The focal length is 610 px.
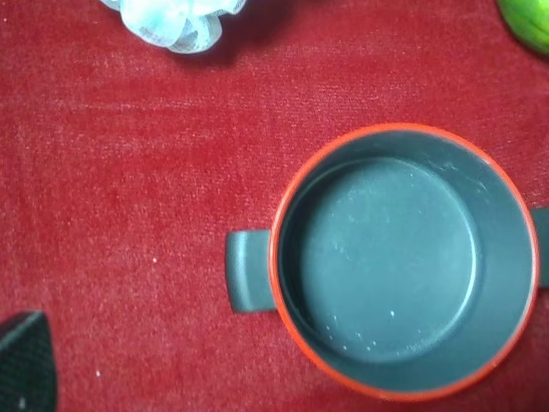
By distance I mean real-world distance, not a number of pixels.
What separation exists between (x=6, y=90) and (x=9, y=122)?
20 mm

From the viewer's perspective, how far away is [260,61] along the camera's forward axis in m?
0.40

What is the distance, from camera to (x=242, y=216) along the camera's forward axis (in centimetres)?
39.2

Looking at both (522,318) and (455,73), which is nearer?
(522,318)

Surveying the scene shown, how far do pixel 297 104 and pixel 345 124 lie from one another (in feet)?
0.11

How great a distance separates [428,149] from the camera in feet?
1.17

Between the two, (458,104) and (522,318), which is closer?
(522,318)

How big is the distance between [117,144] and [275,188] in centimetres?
10.4

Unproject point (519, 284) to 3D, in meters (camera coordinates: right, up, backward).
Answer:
(0.134, -0.043, -0.337)

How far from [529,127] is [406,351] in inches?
6.62

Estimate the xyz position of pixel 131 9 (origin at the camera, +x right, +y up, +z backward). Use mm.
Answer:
(-77, 107, -332)

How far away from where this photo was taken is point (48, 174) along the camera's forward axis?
38.7 centimetres

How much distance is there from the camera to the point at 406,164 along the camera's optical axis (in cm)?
39.4

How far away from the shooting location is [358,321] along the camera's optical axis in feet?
1.27

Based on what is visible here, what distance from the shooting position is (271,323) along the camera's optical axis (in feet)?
1.27

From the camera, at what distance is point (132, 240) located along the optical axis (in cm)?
38.7
